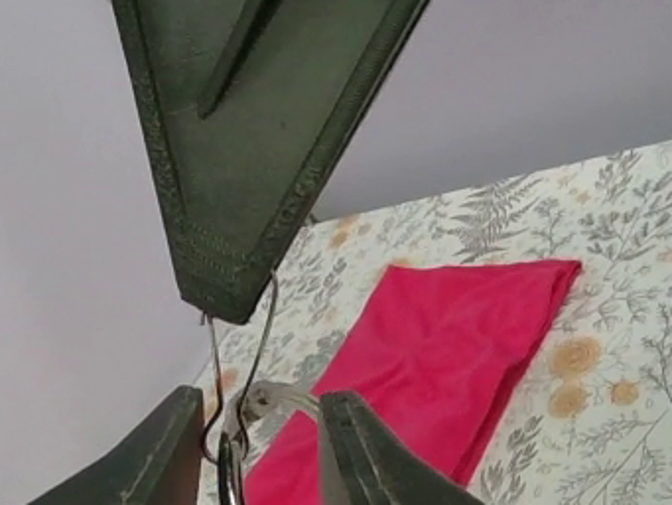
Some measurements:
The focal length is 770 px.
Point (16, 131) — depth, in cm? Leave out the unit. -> 79.3
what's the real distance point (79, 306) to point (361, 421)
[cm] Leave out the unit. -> 75.6
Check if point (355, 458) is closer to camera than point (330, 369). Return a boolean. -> true
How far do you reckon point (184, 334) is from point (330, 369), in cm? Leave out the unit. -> 26.5
